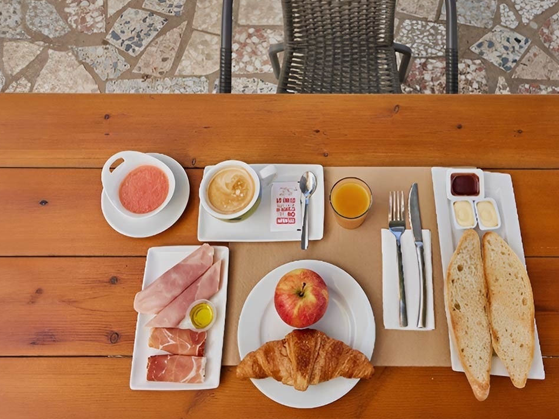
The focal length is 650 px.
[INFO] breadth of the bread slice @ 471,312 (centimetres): 5.2
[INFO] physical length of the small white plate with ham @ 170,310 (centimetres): 21.0
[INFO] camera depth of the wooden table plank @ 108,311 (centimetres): 96.4
